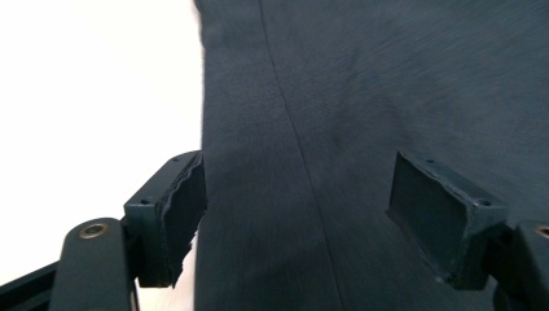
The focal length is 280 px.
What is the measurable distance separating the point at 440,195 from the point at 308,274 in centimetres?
6.3

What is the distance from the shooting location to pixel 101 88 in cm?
17.9

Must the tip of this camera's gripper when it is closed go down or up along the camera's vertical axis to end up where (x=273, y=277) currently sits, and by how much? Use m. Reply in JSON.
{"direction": "down", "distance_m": 0.041}

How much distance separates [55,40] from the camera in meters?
0.197

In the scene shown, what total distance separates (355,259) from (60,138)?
0.179m

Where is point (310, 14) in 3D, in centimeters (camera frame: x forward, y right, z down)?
(19.5, 2.5, -9.8)

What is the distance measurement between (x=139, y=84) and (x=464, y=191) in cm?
18.0

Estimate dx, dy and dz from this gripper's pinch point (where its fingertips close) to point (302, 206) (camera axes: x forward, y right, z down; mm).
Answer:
(25, 4, 18)

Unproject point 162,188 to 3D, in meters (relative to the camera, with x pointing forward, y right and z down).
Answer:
(0.073, -0.029, 0.009)

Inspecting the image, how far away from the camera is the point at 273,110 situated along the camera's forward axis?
0.569 ft

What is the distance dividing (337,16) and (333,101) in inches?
2.55

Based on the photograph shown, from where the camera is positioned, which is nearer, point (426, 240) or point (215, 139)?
point (426, 240)

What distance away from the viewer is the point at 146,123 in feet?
0.548

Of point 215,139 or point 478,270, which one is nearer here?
point 478,270

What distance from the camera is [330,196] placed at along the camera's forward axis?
143mm

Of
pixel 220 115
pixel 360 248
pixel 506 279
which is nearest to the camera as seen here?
pixel 506 279

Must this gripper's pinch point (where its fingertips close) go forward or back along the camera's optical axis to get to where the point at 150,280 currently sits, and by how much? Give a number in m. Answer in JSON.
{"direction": "back", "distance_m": 0.044}

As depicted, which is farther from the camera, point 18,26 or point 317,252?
point 18,26

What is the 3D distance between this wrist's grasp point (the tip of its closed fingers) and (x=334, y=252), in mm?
39

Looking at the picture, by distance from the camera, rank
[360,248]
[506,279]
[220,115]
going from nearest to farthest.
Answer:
1. [506,279]
2. [360,248]
3. [220,115]

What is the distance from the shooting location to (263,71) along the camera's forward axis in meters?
0.186

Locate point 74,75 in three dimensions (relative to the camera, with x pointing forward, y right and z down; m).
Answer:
(0.184, -0.133, -0.053)

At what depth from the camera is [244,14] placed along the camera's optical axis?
0.200 m

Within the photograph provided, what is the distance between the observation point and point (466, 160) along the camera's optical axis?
0.500 ft

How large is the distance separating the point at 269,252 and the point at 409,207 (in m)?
0.060

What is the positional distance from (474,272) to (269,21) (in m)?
0.188

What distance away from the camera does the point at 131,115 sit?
0.170 metres
